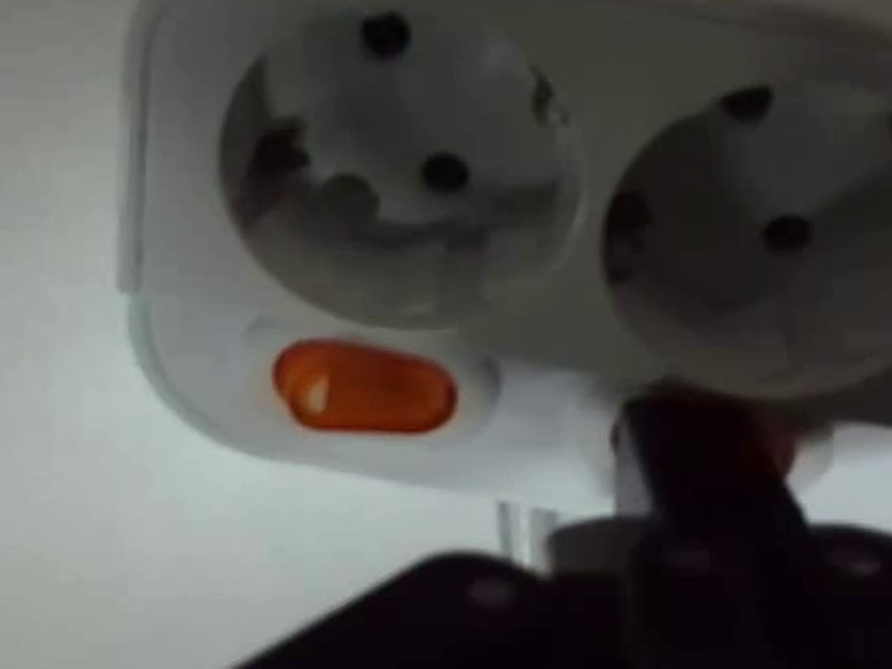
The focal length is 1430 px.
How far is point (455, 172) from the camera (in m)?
0.16
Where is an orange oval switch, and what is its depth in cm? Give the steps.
Pixel: (354, 387)
Opposite edges: (273, 385), (457, 390)
Apparent size = √((457 − 273)² + (390 − 385)²) = 184 px
Actual size ≈ 2.1 cm
Depth = focal length × actual size ÷ apparent size = 1430 × 2.1 ÷ 184 = 16.3 cm
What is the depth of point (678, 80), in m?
0.14
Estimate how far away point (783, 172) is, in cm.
15.6
